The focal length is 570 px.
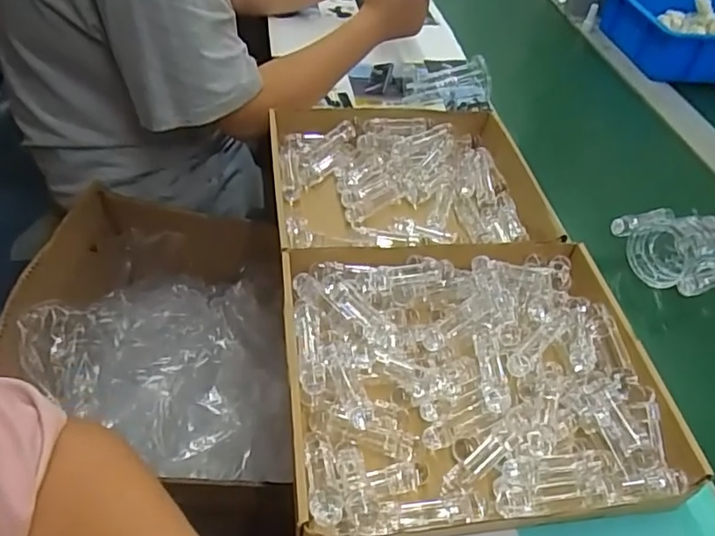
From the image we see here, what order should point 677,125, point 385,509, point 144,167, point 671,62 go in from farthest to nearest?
point 671,62 → point 677,125 → point 144,167 → point 385,509

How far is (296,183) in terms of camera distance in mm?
700

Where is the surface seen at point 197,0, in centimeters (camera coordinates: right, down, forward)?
(-17.6, -29.5, 66.4)

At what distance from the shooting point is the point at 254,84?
2.459ft

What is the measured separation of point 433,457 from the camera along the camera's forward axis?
47.1cm

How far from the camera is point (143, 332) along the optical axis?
0.789 metres

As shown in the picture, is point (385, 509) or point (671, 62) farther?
point (671, 62)

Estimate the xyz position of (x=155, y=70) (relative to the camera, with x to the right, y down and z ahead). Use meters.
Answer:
(-0.245, -0.239, 0.727)

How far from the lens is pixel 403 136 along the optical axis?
2.465ft

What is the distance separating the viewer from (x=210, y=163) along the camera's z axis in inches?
36.09

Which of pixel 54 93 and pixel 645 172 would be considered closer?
pixel 54 93

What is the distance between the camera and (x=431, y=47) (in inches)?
43.26

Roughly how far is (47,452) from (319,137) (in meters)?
0.510

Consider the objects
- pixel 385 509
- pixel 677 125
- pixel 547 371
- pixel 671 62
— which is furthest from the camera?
pixel 671 62

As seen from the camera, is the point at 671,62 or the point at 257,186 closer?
the point at 257,186

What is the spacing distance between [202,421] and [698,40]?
1.050 m

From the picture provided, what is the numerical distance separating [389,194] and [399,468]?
1.139 feet

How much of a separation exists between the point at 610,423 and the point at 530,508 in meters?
0.126

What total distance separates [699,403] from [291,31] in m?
0.960

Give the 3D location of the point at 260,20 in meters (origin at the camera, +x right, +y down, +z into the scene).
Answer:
(-0.174, -0.447, 1.079)

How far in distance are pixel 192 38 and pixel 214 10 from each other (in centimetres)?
4.5

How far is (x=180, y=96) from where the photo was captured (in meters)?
0.732

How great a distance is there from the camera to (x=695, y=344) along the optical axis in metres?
0.848
